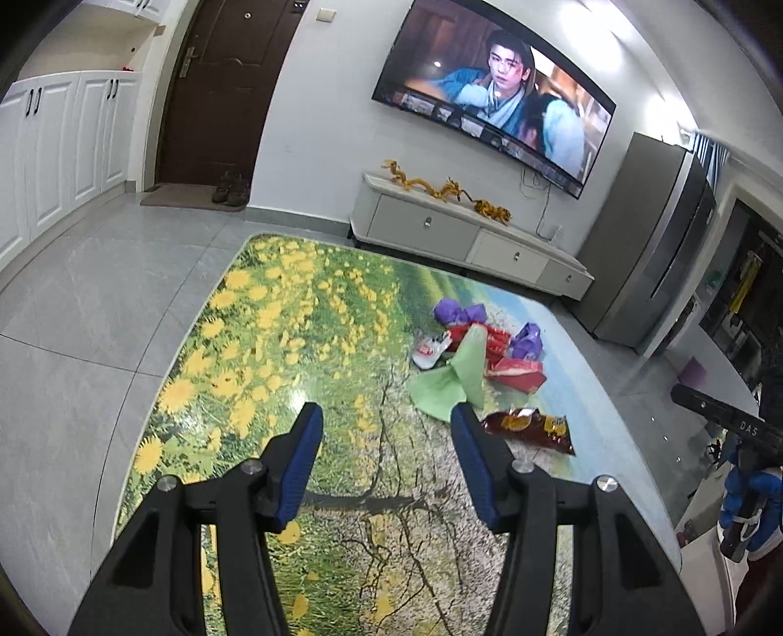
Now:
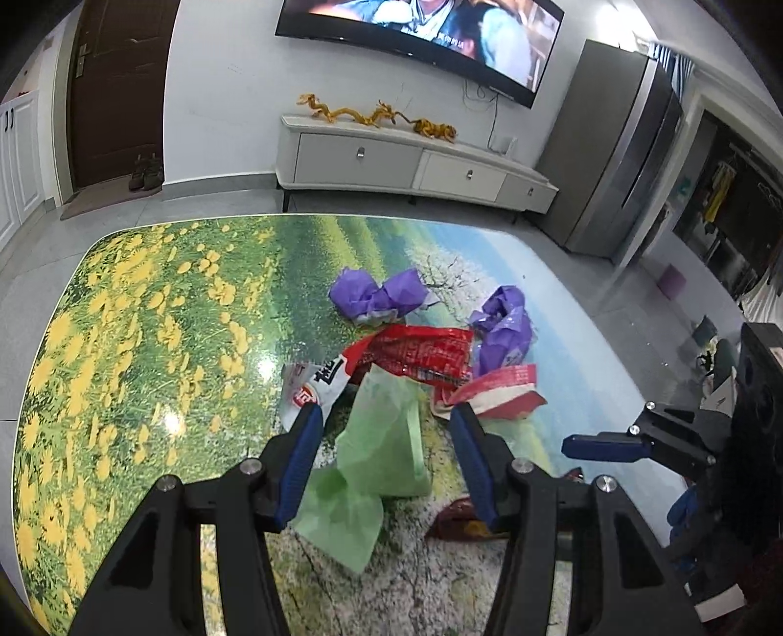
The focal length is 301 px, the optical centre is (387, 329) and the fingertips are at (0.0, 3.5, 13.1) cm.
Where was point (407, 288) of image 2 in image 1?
[478, 313]
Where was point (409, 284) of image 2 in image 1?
[479, 312]
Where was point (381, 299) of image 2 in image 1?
[463, 316]
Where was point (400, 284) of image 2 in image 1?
[474, 310]
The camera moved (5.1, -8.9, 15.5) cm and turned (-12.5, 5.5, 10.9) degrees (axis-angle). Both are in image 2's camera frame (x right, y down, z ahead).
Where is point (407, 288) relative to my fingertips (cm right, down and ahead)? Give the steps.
Match in image 1: (478, 313)
Lens distortion: small
Without the rotation = (478, 313) rotated by (12.5, -5.5, -10.9) degrees = (439, 232)
Parallax in y = 232 − 288 = -56 px
Pixels from centre = 232 − 329 = -97 px
Depth = (focal length × move down − pixels from centre × move ahead) ÷ parallax = (301 × (-8.9) − (-97) × 15.5) ÷ (-56) = (-2678.9 − (-1503.5)) ÷ (-56) = -1175.4 ÷ (-56) = 21.0 cm
Right of the camera = (x − centre x) × depth ÷ focal length = (407 − 387) × 21.0 ÷ 301 = 1.4 cm
Down from the camera = (y − centre y) × depth ÷ focal length = (288 − 329) × 21.0 ÷ 301 = -2.9 cm
Offset = (right, down, depth) − fingertips = (1.4, -2.9, 21.0) − (0.0, 3.5, 13.1) = (1.4, -6.4, 7.9) cm
Between the fingers? no
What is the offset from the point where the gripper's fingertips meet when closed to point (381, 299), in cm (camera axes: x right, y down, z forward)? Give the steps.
Match in image 1: (463, 316)
Lens distortion: small
Without the rotation = (463, 316) rotated by (12.5, -5.5, -10.9) degrees = (425, 238)
Parallax in y = 238 − 299 = -61 px
Pixels from centre = 238 − 329 = -91 px
Depth = (focal length × move down − pixels from centre × move ahead) ÷ parallax = (301 × (-8.9) − (-91) × 15.5) ÷ (-61) = (-2678.9 − (-1410.5)) ÷ (-61) = -1268.4 ÷ (-61) = 20.8 cm
Right of the camera = (x − centre x) × depth ÷ focal length = (381 − 387) × 20.8 ÷ 301 = -0.4 cm
Down from the camera = (y − centre y) × depth ÷ focal length = (299 − 329) × 20.8 ÷ 301 = -2.1 cm
Offset = (right, down, depth) − fingertips = (-0.4, -2.1, 20.8) − (0.0, 3.5, 13.1) = (-0.4, -5.6, 7.7) cm
Between the fingers? no
